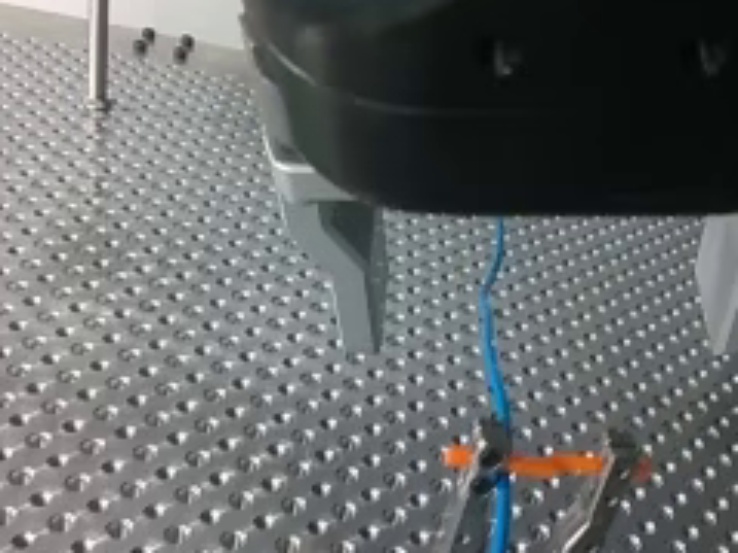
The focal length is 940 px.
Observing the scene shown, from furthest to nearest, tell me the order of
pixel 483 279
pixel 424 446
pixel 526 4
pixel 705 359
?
pixel 483 279
pixel 705 359
pixel 424 446
pixel 526 4

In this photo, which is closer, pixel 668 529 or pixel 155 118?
pixel 668 529

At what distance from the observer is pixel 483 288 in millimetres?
531

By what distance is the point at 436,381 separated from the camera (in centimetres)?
45.3

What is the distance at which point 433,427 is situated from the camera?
1.408 ft

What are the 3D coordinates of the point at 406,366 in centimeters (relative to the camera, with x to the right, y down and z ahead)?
(1.8, 4.4, 46.0)

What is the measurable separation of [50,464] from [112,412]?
3.8 cm

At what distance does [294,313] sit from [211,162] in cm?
16.7

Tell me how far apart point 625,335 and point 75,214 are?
0.308 m

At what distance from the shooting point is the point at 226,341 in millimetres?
458

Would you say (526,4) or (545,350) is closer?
(526,4)

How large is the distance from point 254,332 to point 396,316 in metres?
0.076

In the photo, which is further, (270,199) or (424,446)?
(270,199)

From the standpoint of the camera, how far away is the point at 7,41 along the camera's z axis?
0.716m

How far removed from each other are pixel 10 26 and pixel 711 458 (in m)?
0.597

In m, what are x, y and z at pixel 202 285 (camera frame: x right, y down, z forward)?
(-0.084, 0.005, 0.492)

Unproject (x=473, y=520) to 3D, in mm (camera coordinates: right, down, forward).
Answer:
(20, 46, 174)

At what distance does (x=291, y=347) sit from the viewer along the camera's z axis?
45.8 centimetres

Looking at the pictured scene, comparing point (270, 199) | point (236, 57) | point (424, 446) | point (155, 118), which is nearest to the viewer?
point (424, 446)

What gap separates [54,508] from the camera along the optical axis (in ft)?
1.165

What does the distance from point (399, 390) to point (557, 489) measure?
0.089 m

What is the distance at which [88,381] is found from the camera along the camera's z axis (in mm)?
417

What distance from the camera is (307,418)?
417mm
